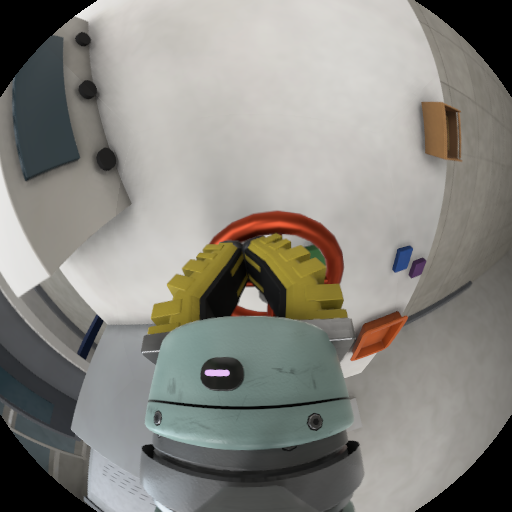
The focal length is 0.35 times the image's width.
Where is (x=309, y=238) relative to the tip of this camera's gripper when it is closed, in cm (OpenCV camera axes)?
(4.3, -1.8, 0.2)

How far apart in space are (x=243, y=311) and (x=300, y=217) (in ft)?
0.351

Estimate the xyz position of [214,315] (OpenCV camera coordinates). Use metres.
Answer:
(-0.021, 0.030, 0.086)

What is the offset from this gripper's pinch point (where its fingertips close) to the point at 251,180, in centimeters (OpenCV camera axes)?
(0.1, -9.1, 7.4)

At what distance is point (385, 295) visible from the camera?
325 millimetres

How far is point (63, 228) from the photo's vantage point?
92mm

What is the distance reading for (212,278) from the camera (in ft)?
0.291

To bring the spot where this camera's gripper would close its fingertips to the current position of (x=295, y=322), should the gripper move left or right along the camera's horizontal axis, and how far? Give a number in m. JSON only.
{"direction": "right", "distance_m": 0.017}

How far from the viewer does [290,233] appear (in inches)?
4.65

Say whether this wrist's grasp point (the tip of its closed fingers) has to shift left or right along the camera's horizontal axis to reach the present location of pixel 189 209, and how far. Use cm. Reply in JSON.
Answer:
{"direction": "left", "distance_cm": 7.6}

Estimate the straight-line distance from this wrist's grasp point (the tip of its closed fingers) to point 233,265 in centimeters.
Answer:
1.8

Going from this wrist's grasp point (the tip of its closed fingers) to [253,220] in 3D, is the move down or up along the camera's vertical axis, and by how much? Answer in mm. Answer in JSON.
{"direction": "up", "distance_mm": 29}

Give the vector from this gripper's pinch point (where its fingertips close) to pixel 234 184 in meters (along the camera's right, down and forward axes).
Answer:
(-0.018, -0.088, 0.076)

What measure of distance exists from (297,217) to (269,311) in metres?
0.098

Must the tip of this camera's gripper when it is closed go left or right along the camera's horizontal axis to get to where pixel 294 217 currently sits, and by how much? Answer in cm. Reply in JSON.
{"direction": "right", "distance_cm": 3.1}

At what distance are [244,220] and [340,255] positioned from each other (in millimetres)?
77

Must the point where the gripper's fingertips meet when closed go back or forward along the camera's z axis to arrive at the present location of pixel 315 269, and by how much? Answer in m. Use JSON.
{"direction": "back", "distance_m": 0.037}

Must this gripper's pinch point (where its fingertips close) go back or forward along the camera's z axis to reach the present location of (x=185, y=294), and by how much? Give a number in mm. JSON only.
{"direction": "back", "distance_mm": 39}

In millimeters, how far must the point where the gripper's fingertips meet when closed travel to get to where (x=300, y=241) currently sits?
142

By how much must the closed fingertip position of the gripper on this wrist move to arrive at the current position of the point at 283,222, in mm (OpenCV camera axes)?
(23, -28, -5)
